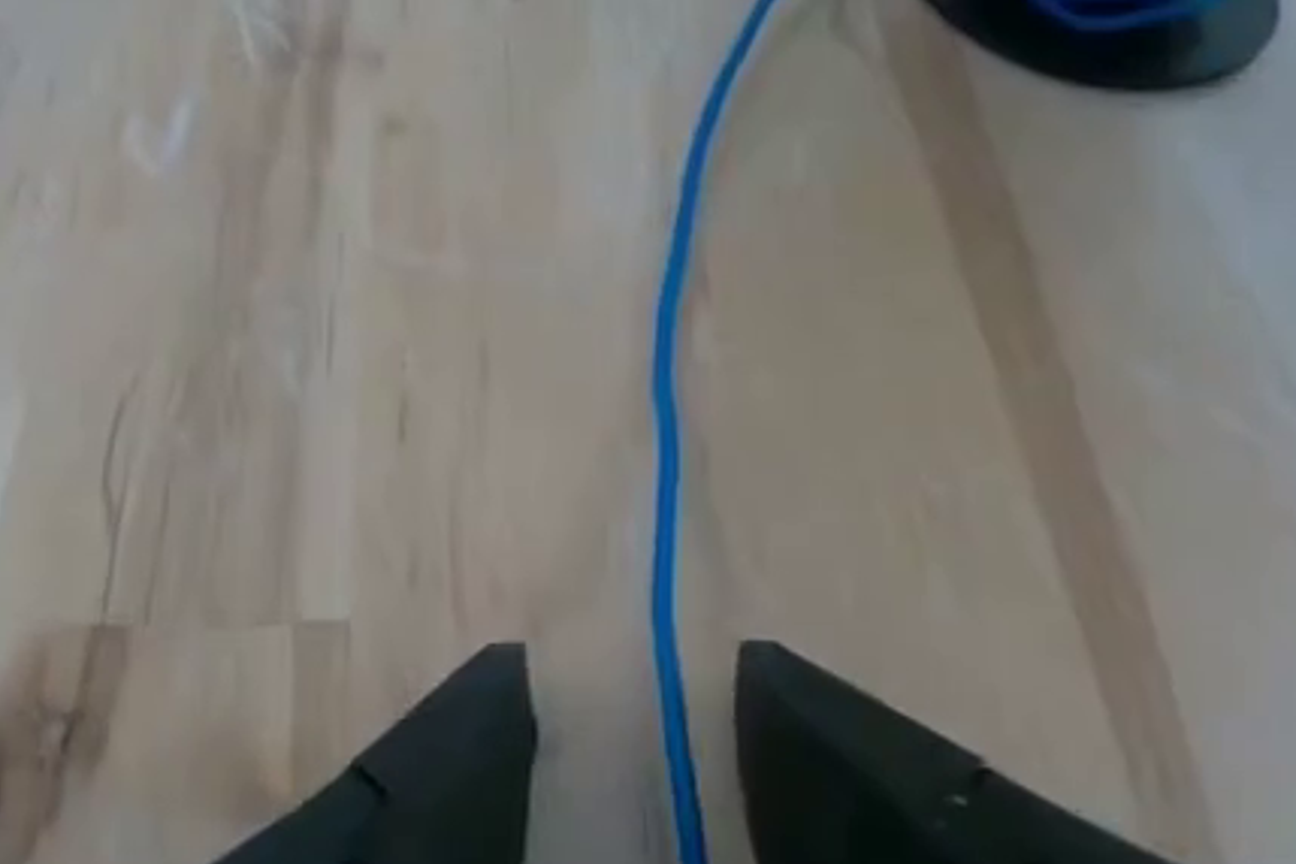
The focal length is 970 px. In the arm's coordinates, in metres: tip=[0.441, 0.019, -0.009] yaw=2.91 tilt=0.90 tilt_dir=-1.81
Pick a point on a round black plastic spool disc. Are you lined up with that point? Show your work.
Round black plastic spool disc: at (1185, 52)
Spot straight below the gripper: (635, 690)
Gap right in the image ~ 0.097 m
Gap up in the image ~ 0.111 m
Image right, in the arm's axes = (cos(yaw), sin(yaw)) = (cos(2.91), sin(2.91)) = (-0.973, 0.230)
Image up, in the arm's axes = (-sin(yaw), cos(yaw)) = (-0.230, -0.973)
Move = gap right * image right + gap up * image up = 0.097 * (-0.973, 0.230) + 0.111 * (-0.230, -0.973) = (-0.120, -0.086) m
New position = tip + move = (0.441, 0.019) + (-0.120, -0.086) = (0.321, -0.067) m
Length of the move = sqrt((-0.120)**2 + (-0.086)**2) = 0.148 m
Lined up (within 0.02 m)? 0.148 >= 0.02, so no
